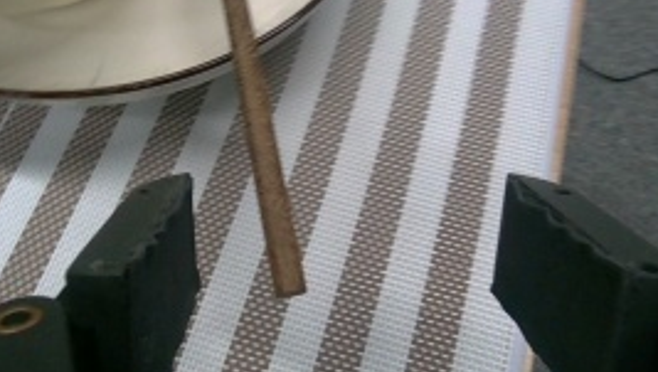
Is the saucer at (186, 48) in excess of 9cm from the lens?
yes

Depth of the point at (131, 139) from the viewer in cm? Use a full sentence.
Judging by eye, the point at (131, 139) is 16.1cm from the camera.

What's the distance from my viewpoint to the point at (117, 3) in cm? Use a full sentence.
The estimated depth of the point at (117, 3) from the camera is 16.9cm.

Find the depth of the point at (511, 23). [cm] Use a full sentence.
Relative to the camera, the point at (511, 23) sits at a depth of 18.4cm.

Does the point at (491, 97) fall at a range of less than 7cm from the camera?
no

